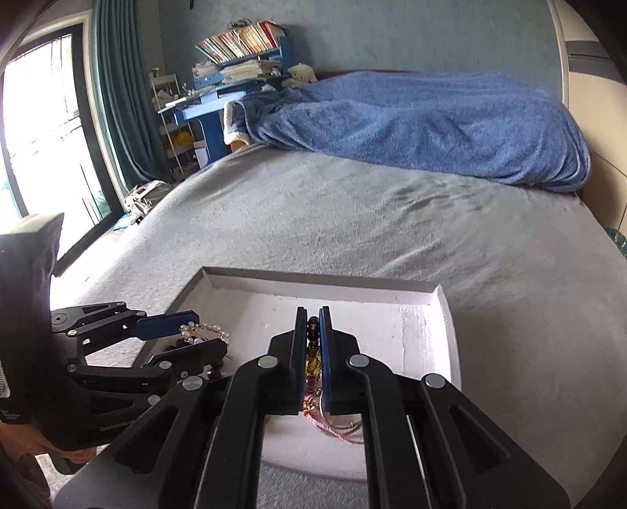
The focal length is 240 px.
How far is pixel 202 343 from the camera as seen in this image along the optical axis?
0.139 m

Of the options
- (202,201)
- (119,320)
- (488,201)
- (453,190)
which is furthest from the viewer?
(202,201)

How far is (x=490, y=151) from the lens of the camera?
520 mm

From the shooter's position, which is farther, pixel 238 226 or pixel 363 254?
pixel 238 226

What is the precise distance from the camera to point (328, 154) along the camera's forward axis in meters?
0.766

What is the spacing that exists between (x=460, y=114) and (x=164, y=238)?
924 millimetres

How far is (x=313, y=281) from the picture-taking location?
0.265m

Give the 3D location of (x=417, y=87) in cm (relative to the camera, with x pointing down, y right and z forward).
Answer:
(-64.9, 40.8, 68.4)

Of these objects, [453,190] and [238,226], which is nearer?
[238,226]

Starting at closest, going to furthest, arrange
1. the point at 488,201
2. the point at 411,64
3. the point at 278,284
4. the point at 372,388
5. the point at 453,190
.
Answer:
the point at 372,388, the point at 278,284, the point at 488,201, the point at 453,190, the point at 411,64

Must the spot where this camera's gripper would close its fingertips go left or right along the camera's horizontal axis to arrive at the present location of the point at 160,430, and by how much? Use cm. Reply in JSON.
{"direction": "left", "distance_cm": 4.3}

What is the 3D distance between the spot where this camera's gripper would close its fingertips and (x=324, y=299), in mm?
146

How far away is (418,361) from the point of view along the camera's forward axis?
0.198 meters

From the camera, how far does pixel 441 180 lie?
551 mm

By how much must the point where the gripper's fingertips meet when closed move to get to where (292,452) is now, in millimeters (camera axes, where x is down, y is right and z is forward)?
(121, -16, 19)

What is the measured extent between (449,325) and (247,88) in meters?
1.356

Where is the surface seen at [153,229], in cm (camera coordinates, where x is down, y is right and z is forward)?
(-6.3, -35.8, 46.2)

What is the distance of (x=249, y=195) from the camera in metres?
0.545

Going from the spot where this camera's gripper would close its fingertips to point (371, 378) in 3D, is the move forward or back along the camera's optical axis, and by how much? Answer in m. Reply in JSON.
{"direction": "back", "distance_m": 0.061}

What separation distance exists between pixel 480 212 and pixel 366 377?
1.591ft

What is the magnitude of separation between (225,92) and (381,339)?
1.443 m

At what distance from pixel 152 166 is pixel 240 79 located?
1.138m

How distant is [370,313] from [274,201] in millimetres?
341

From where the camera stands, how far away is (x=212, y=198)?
55.4cm

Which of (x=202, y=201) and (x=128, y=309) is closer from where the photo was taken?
(x=128, y=309)

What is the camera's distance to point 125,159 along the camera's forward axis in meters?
1.311

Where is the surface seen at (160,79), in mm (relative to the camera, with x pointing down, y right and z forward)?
(-1498, -1262, 1306)
